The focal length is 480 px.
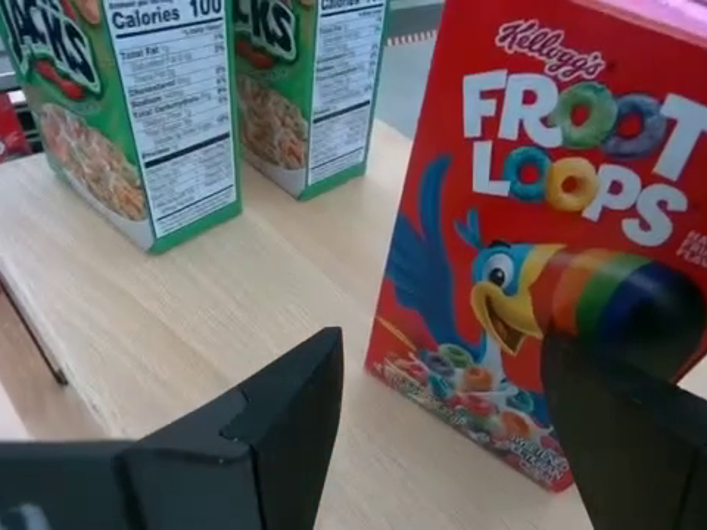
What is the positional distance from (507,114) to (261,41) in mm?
127

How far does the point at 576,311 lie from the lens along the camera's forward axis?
10.1 centimetres

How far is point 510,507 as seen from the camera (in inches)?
5.15

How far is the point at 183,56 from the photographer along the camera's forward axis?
149 millimetres

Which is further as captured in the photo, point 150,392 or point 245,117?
point 245,117

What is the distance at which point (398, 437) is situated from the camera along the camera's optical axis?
143 millimetres

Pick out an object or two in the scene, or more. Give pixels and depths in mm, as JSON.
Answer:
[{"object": "shelf", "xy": [203, 318], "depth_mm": 169}]

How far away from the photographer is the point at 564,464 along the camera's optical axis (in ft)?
0.408

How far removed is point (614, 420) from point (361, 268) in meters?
0.131

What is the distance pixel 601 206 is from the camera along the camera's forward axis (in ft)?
0.288

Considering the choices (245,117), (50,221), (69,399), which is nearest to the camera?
(50,221)

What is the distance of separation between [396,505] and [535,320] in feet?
0.212

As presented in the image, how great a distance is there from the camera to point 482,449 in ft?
0.467

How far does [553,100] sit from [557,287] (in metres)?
0.040

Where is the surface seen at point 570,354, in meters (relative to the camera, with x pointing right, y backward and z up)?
(0.041, -0.086, -0.017)

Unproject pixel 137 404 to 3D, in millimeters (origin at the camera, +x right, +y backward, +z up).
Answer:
(-62, -145, -41)

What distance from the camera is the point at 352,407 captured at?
149 mm
